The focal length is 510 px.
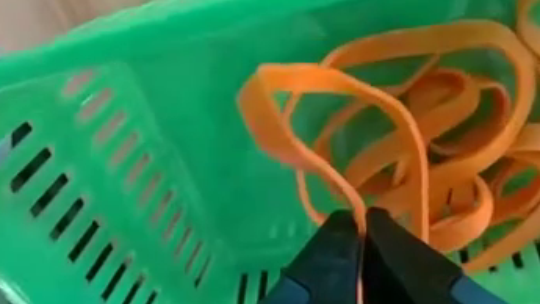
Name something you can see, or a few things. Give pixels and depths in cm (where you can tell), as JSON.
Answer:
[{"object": "green basket", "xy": [86, 176], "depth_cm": 12.3}, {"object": "orange rubber band", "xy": [309, 160]}]

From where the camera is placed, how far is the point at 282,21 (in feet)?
0.391

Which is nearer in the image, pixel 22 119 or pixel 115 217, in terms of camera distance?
pixel 22 119

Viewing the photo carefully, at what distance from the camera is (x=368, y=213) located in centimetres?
10.1

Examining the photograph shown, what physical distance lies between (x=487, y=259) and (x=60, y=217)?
0.108m

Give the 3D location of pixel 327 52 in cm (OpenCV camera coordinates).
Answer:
(1.4, -2.4, 12.2)

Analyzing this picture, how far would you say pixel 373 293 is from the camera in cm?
8.4

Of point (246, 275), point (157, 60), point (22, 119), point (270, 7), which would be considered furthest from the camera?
point (246, 275)

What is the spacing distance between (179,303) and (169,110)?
0.055 meters

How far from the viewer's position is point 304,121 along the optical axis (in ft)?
0.440

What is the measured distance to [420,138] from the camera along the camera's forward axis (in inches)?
4.47

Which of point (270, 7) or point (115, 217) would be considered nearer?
point (270, 7)

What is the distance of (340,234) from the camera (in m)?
0.089

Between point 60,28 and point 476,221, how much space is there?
114mm

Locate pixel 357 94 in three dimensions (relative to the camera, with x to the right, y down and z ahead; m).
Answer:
(0.019, -0.013, 0.110)

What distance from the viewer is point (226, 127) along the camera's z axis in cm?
14.0

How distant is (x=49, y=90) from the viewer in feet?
0.378

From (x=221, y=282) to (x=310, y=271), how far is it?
0.312ft
